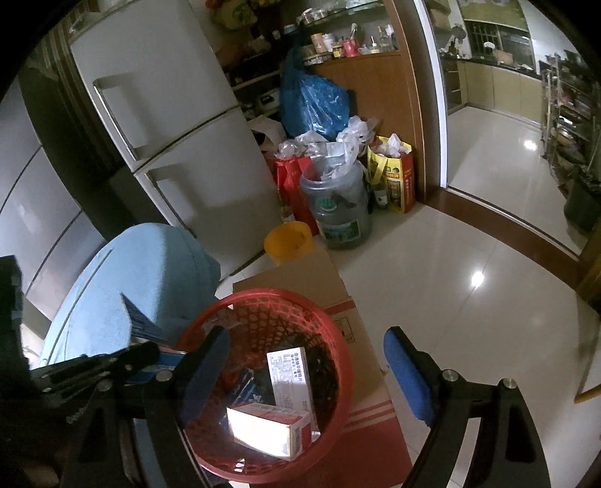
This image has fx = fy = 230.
**Determine the distance from the flattened cardboard box @ (301,278) to the spot at (196,143). Measure in centimetres. No need to be exact. Leave out the unit.**
70

**What's the distance to the round red plastic lattice basket @ (338,338) from the camera position in centimetres? No need to be exact. Leave out the unit.**
23

**What is the Euclidean distance between the spot at (318,239) and the round red plastic lattice basket @ (338,338) in centimetres? No need to be exact. Leave out the unit.**
90

**Judging from the image, how far is the spot at (307,234) from the spot at (347,384) in centimetres? No need to be exact. Leave out the unit.**
74

**please estimate depth for the spot at (318,239)
Measure in centimetres. No need to be exact. Leave out the unit.**
110

